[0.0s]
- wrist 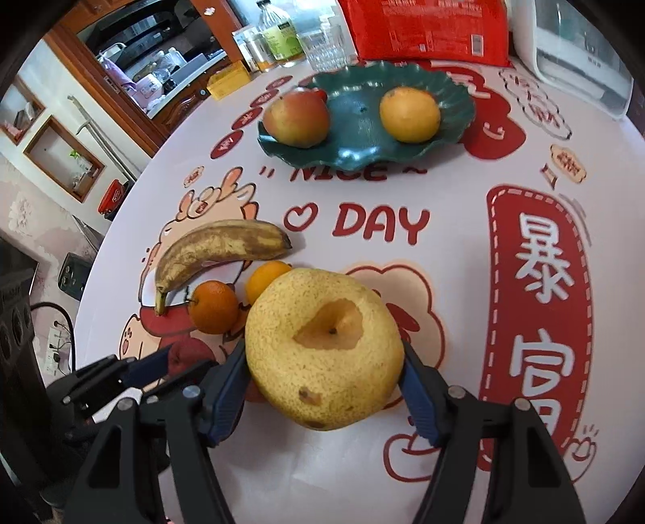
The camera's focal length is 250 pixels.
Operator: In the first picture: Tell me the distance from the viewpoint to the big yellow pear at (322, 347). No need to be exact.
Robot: 8cm
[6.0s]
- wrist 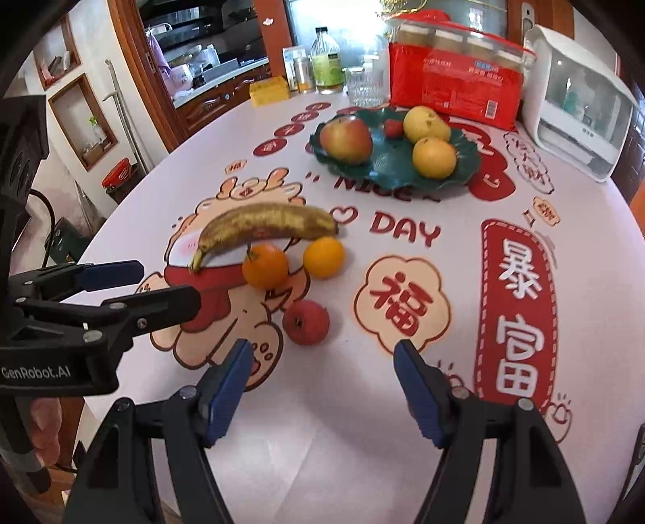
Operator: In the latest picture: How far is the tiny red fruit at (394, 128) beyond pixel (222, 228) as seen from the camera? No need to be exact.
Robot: 8cm
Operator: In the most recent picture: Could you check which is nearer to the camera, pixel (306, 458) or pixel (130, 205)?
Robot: pixel (306, 458)
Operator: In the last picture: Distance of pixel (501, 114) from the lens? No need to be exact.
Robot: 32cm
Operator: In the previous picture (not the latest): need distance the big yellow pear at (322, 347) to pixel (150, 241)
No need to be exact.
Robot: 31cm
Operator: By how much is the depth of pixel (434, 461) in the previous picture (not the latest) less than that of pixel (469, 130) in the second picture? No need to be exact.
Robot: 25cm
